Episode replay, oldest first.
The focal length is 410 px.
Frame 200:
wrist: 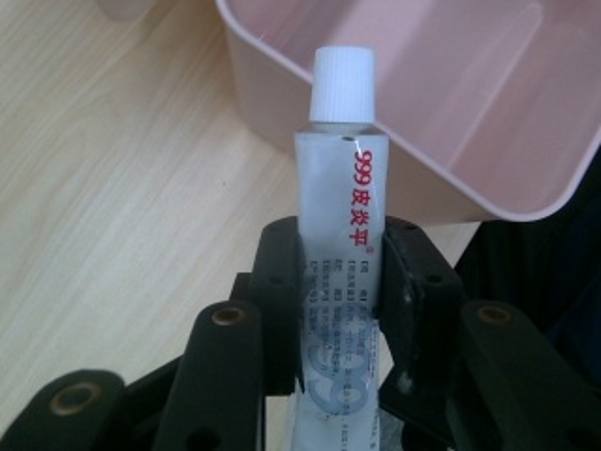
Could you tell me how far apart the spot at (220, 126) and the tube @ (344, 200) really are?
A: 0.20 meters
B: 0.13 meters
A: 0.20 meters

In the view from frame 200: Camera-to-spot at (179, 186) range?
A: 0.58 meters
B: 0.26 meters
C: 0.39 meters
B: 0.26 meters

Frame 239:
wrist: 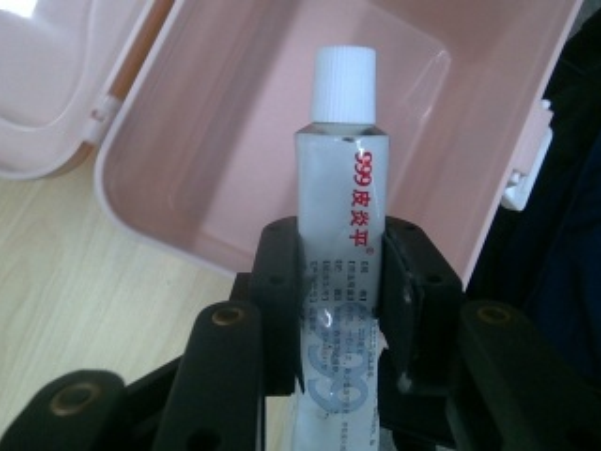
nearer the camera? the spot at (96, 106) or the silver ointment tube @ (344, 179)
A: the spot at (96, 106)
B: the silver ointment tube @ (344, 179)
B: the silver ointment tube @ (344, 179)

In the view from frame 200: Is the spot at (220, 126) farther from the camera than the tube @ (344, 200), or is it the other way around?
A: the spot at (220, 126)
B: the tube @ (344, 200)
A: the spot at (220, 126)

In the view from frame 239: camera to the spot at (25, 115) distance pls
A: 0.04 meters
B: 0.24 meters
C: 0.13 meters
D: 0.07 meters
B: 0.24 meters

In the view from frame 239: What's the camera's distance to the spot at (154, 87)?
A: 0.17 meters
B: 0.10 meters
A: 0.17 meters

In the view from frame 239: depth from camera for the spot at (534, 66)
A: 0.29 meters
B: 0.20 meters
B: 0.20 meters

